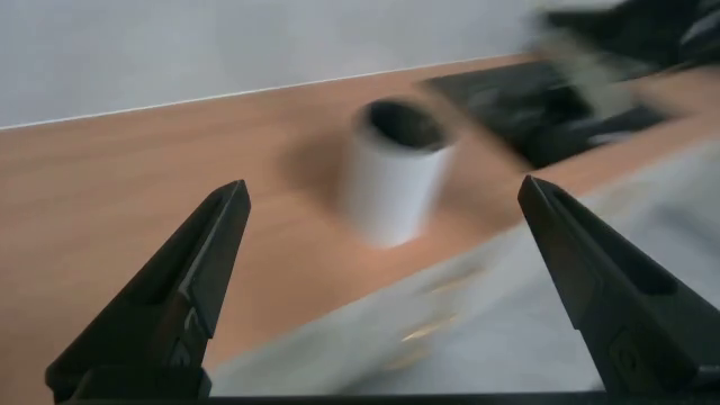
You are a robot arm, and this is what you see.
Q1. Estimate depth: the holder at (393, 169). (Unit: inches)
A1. Maybe 19.3 inches.

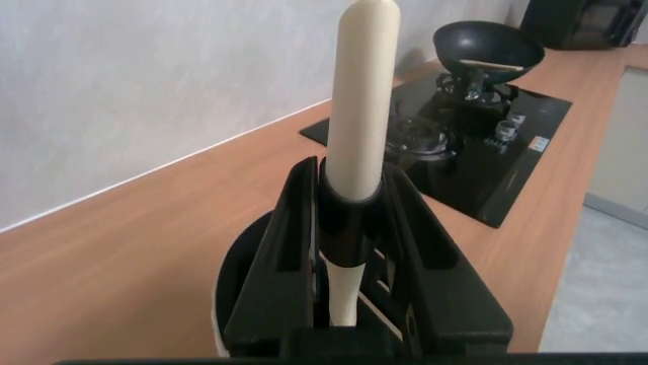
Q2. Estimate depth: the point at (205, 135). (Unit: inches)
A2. Maybe 24.9 inches.

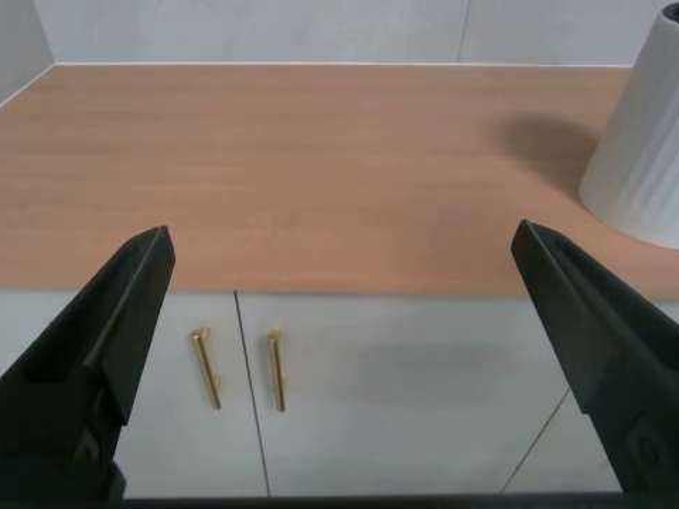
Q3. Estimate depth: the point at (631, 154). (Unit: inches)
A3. Maybe 18.4 inches.

